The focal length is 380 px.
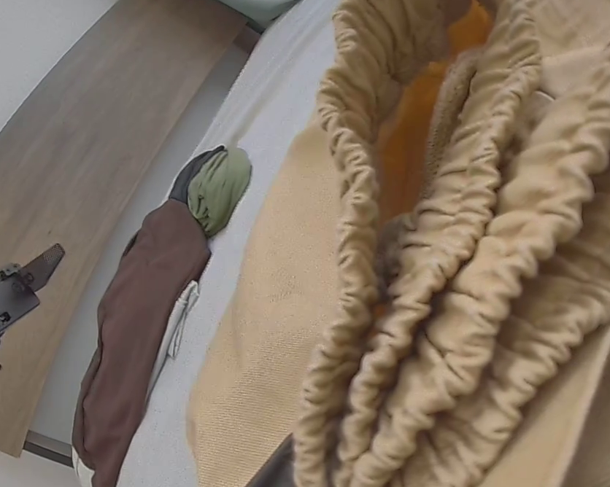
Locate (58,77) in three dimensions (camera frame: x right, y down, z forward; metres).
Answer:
(-0.700, -0.451, 0.918)

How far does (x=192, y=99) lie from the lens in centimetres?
111.9

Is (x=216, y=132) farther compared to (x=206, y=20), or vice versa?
(x=206, y=20)

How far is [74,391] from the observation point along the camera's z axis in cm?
82.0

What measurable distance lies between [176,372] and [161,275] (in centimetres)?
14.2

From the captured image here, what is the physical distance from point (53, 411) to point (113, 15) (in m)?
1.13

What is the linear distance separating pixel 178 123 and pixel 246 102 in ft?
1.47

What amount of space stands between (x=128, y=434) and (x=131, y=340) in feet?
0.36

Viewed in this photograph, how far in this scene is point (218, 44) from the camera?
1.20m

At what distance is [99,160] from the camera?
94.1 cm

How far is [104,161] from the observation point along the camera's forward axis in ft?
3.11

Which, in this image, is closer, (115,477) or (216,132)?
(115,477)

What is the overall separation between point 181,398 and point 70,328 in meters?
0.69

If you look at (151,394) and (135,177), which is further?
(135,177)

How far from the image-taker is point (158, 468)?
0.29 metres

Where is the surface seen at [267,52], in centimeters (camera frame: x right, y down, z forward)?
(-10.2, -47.2, 88.4)

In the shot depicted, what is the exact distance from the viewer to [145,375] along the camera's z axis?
1.317 ft

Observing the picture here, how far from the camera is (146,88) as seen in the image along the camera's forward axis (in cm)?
104.5

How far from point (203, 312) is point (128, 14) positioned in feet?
3.76

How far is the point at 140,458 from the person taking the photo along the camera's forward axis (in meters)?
0.34

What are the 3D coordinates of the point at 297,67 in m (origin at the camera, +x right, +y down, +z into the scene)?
(-0.016, -0.262, 0.534)

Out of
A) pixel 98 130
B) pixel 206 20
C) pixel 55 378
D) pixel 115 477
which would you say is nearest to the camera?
pixel 115 477

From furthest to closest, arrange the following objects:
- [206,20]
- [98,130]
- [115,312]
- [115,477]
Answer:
[206,20] > [98,130] > [115,312] > [115,477]
